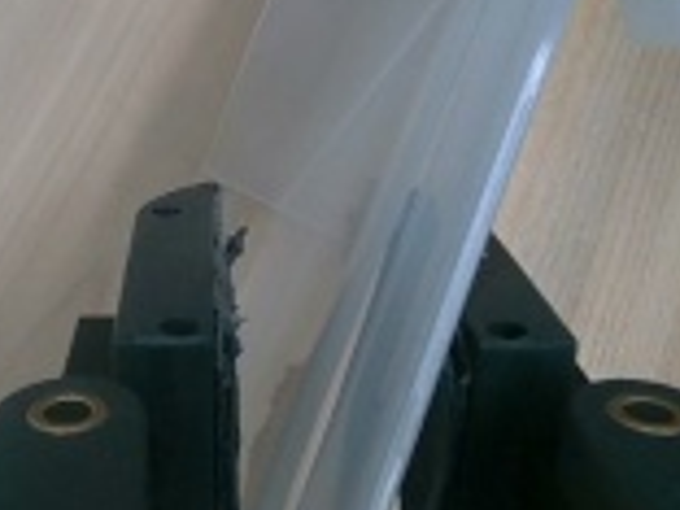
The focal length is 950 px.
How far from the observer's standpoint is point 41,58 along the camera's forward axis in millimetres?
171

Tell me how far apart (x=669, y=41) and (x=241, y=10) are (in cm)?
8.3

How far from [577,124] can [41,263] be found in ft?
0.362

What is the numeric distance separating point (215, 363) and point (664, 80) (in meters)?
0.156

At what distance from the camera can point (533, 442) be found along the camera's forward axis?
7.3 centimetres

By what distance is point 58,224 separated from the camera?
0.541 feet

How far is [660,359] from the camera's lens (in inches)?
7.50

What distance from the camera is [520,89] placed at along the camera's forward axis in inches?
2.83

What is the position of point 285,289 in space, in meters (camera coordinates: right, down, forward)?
(-0.010, 0.006, 0.167)

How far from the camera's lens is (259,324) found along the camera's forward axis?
0.548 feet

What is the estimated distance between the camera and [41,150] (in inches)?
6.58

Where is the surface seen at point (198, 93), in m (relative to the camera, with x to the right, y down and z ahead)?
(-0.027, -0.030, 0.178)

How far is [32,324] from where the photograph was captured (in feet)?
0.522

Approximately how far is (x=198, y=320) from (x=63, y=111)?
10.3 centimetres

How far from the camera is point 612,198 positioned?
19.7 centimetres

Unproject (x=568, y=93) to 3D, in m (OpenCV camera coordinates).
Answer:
(0.046, -0.033, 0.201)

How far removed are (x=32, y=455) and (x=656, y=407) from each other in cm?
4.8
